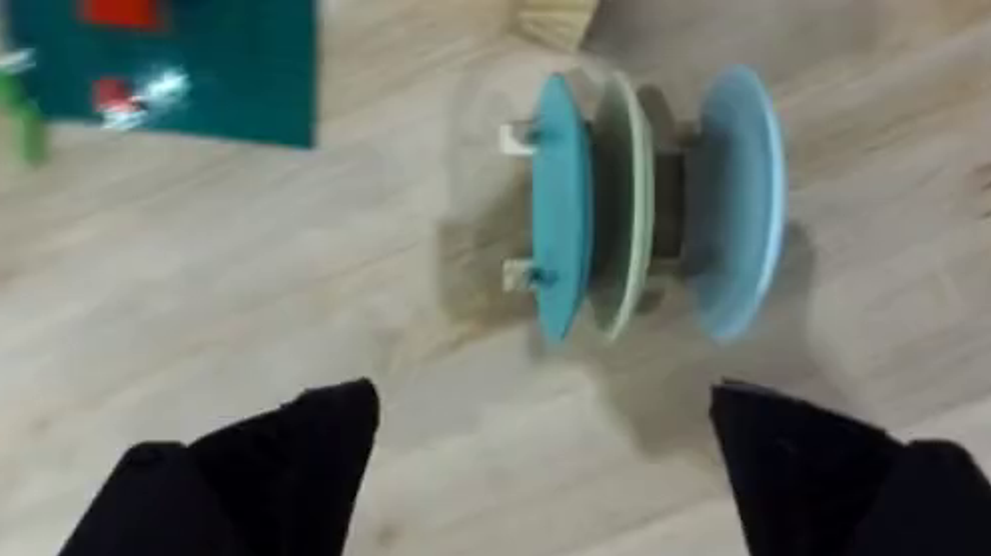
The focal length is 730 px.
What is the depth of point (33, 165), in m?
0.392
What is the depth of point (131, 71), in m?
0.375
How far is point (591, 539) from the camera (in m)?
0.422
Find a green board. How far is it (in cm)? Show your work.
Position in the image: (227, 57)
Edges: (23, 74), (315, 74)
Apparent size = 315 − 23 = 292 px
Actual size ≈ 15.3 cm
Depth = focal length × actual size / apparent size = 730 × 15.3 / 292 = 38.2 cm
